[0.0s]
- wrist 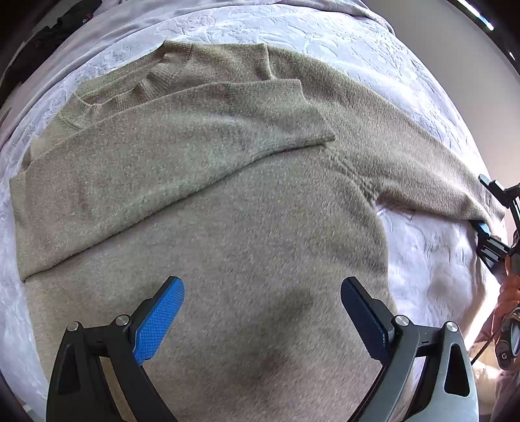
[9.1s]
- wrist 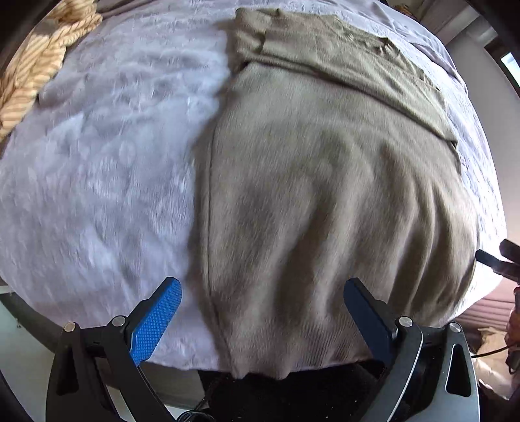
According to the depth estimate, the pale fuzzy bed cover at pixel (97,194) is 133 millimetres from the camera.
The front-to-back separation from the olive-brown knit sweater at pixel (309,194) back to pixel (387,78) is 76 millimetres.
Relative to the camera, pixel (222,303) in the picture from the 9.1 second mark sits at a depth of 137 millimetres.
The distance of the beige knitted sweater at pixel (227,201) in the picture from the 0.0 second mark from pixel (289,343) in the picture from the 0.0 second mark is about 106 millimetres.
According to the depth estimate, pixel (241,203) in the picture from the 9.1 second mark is 146 millimetres from the camera.
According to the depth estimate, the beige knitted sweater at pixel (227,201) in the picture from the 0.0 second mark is 141 millimetres from the camera.
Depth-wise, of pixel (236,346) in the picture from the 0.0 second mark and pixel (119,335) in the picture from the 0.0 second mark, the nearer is pixel (119,335) in the picture from the 0.0 second mark.
